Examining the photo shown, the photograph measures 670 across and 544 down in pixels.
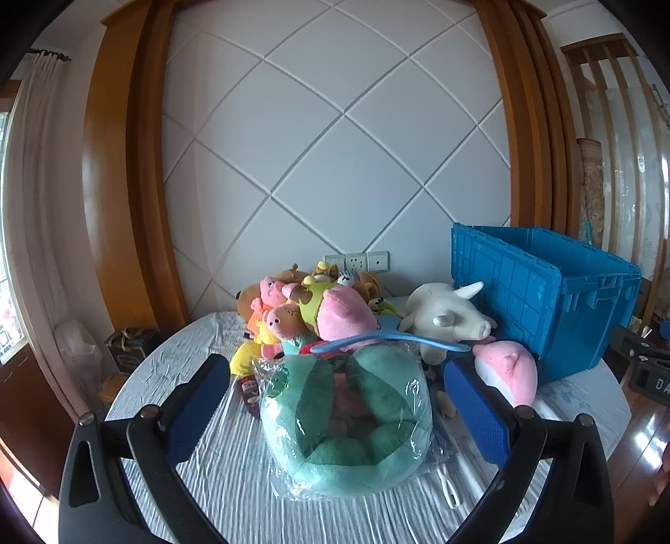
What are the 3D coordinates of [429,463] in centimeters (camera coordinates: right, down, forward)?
(15.8, 29.9, 33.3)

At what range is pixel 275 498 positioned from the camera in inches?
11.81

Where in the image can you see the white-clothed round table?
(186, 374)

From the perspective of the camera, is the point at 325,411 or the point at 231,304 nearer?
the point at 325,411

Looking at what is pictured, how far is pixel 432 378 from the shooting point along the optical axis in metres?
0.526

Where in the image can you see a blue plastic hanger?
(389, 326)

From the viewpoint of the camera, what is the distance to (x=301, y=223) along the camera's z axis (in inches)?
37.19

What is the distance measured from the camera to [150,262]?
82.4 cm

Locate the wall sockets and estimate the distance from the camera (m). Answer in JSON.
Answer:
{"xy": [356, 262], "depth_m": 1.003}

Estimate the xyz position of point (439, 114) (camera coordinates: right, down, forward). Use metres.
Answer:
(0.425, -0.693, 0.825)

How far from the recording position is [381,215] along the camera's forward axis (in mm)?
958

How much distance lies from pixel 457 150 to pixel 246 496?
1.258m

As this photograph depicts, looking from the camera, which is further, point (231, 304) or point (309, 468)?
point (231, 304)

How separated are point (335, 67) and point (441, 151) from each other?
1.779 feet

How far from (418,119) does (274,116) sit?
0.559 m

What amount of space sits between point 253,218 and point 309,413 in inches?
30.71

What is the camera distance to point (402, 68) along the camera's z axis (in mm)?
745

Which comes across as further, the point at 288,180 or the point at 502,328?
the point at 288,180

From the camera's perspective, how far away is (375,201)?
3.078 ft

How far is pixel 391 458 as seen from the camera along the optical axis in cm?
29.6

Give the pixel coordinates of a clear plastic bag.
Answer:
(348, 423)
